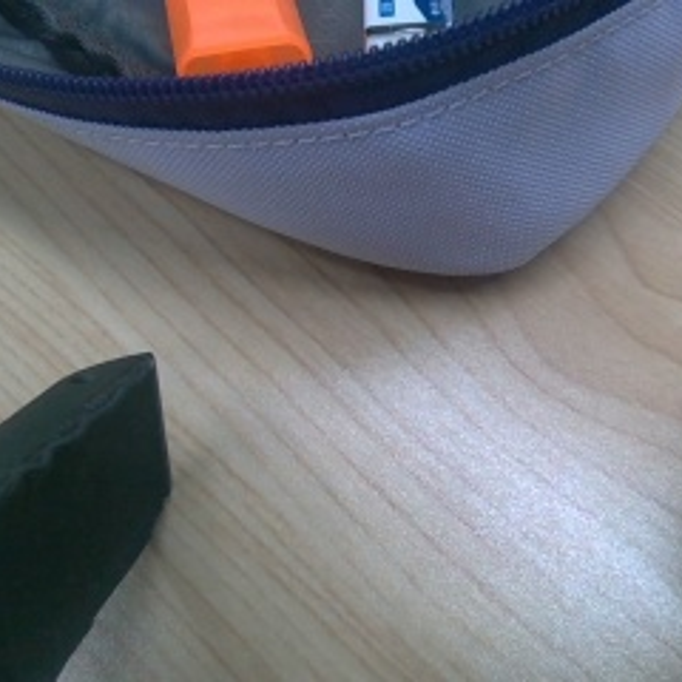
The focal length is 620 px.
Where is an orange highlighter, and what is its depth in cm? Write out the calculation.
Location: (228, 35)
Edges: (171, 38), (305, 38)
Apparent span = 305 - 171 = 134 px
Actual span ≈ 2.4 cm
Depth = focal length * actual span / apparent span = 620 * 2.4 / 134 = 11.1 cm
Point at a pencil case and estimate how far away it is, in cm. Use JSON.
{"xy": [421, 152], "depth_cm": 7.6}
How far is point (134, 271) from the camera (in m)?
0.114
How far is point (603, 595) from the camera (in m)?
0.089
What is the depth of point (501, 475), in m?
0.097
